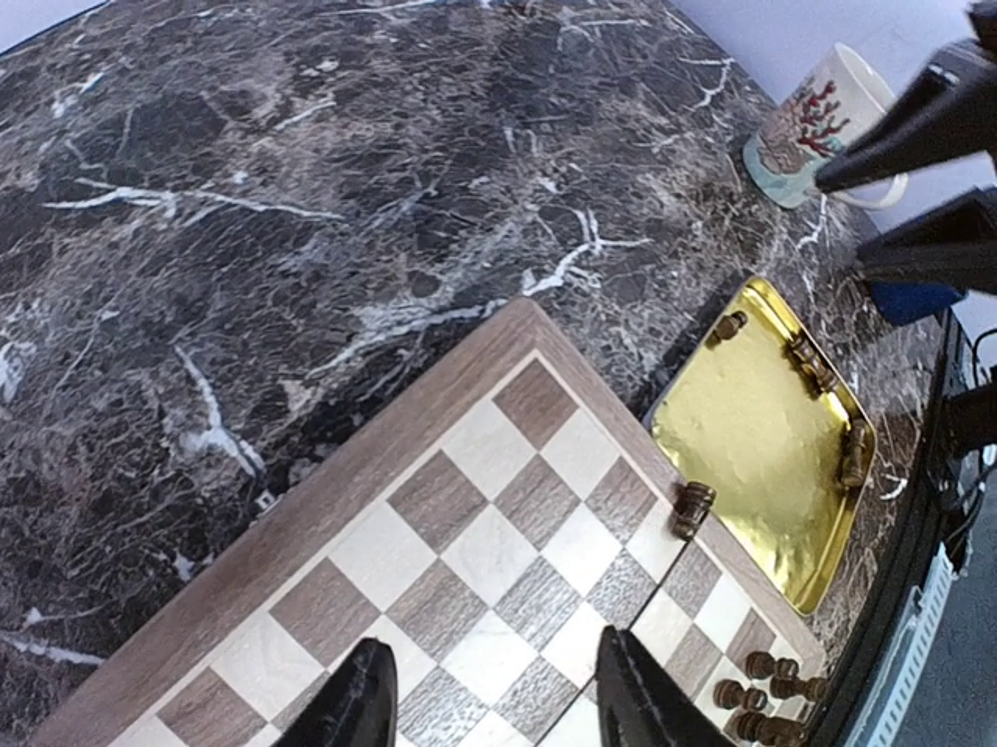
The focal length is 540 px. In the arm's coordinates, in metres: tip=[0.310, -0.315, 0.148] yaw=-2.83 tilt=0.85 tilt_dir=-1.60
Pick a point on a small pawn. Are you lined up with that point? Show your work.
Small pawn: at (764, 665)
Going straight down, the gripper lands at: (398, 617)
Offset right in the picture ≈ 0.184 m
Offset up in the picture ≈ -0.043 m
Picture right, in the arm's axes = (cos(yaw), sin(yaw)) = (cos(-2.83), sin(-2.83)) = (-0.952, -0.307)
Picture up, in the arm's axes = (-sin(yaw), cos(yaw)) = (0.307, -0.952)
Move = offset right * picture right + offset up * picture up = 0.184 * (-0.952, -0.307) + (-0.043) * (0.307, -0.952) = (-0.188, -0.016) m
Goal = tip + move = (0.310, -0.315) + (-0.188, -0.016) = (0.122, -0.331) m
Length of the move = sqrt((-0.188)^2 + (-0.016)^2) = 0.189 m
Lined up (within 0.02 m)? 0.189 >= 0.02, so no
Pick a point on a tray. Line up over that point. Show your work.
Tray: at (742, 420)
Going straight down, the gripper lands at: (398, 617)
Offset right in the picture ≈ 0.214 m
Offset up in the picture ≈ 0.100 m
Picture right, in the arm's axes = (cos(yaw), sin(yaw)) = (cos(-2.83), sin(-2.83)) = (-0.952, -0.307)
Picture up, in the arm's axes = (-sin(yaw), cos(yaw)) = (0.307, -0.952)
Move = offset right * picture right + offset up * picture up = 0.214 * (-0.952, -0.307) + 0.100 * (0.307, -0.952) = (-0.173, -0.161) m
Goal = tip + move = (0.310, -0.315) + (-0.173, -0.161) = (0.137, -0.476) m
Length of the move = sqrt((-0.173)^2 + (-0.161)^2) = 0.236 m
Lined up before moving (within 0.02 m)? 0.236 >= 0.02, so no
